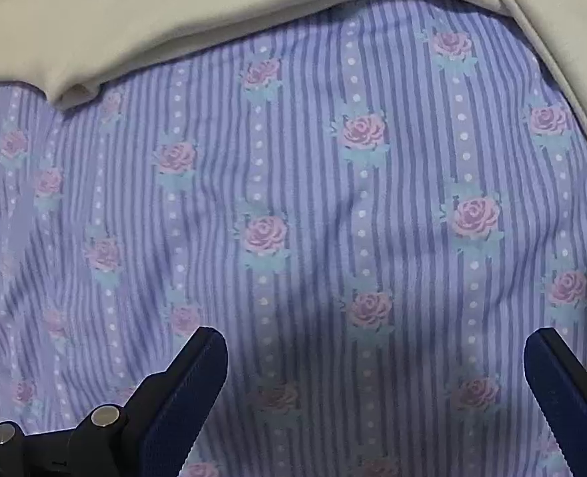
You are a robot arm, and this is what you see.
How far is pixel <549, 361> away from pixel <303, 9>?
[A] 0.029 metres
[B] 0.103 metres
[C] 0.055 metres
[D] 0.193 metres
[D]
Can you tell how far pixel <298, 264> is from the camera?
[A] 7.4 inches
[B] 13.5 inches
[A]
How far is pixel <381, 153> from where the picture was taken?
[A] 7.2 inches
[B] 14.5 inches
[A]
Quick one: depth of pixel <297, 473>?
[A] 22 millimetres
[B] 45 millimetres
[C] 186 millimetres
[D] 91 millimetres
[C]
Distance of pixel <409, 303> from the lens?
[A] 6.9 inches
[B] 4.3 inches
[A]
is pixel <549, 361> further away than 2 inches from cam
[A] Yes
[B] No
[A]
